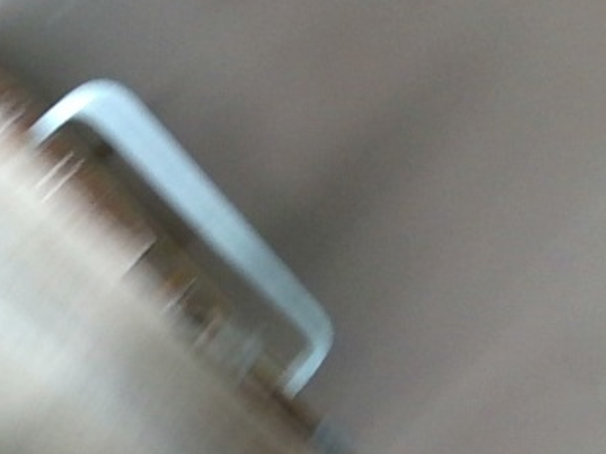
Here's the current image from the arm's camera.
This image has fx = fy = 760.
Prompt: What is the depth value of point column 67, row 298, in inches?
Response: Close to 13.2in.

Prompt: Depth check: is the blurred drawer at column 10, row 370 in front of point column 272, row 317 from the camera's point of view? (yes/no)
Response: Yes

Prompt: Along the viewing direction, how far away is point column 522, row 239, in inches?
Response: 21.8in, roughly.

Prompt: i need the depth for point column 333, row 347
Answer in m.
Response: Around 0.521m.

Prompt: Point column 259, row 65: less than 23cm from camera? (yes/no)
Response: No

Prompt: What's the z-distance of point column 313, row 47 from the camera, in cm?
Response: Point column 313, row 47 sits about 48.8cm away.

